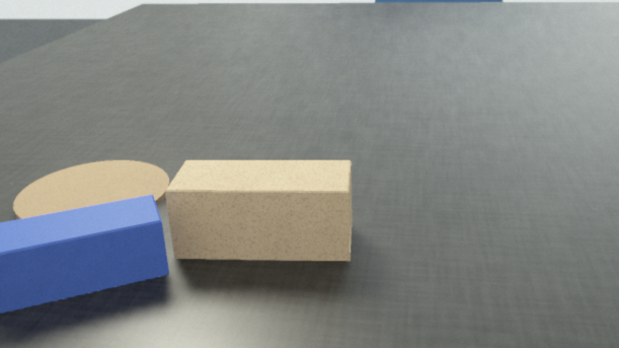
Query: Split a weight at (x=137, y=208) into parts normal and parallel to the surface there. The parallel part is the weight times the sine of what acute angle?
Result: Approximately 0 degrees.
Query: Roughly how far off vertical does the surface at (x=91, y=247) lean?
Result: Approximately 0 degrees.
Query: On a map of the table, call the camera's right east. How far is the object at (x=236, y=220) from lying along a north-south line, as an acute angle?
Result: Approximately 84 degrees.
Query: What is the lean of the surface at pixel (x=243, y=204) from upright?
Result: Approximately 0 degrees.
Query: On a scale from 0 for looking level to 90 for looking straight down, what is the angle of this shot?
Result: Approximately 25 degrees.
